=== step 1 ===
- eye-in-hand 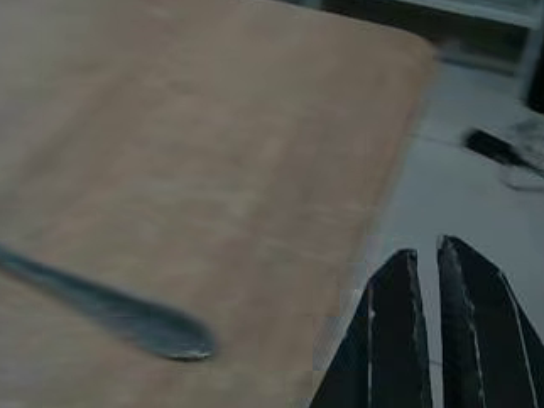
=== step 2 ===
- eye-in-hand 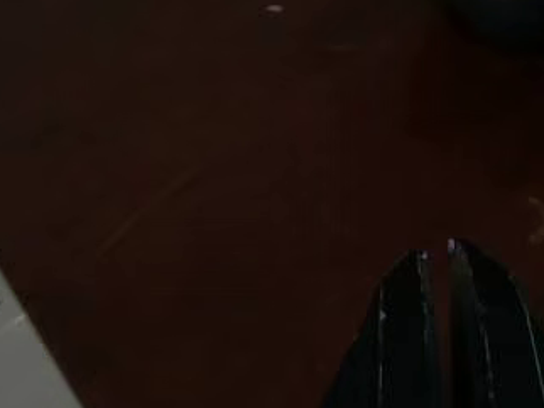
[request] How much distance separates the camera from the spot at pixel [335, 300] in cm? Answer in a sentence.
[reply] That's 22.5 centimeters.
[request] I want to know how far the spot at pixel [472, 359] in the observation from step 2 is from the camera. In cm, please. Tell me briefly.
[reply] 8.2 centimeters or so.
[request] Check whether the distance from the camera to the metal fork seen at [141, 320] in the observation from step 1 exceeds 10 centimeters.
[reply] Yes
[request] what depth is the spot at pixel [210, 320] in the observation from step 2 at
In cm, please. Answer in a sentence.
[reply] It's about 23.1 centimeters away.
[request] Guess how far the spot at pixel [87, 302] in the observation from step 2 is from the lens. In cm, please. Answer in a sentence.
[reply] It's about 24.4 centimeters away.
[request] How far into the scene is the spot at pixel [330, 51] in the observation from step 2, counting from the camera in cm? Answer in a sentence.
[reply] I'd say 28.9 centimeters.
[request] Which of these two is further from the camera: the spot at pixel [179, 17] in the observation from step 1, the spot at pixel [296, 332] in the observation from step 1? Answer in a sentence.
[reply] The spot at pixel [179, 17] in the observation from step 1 is farther.
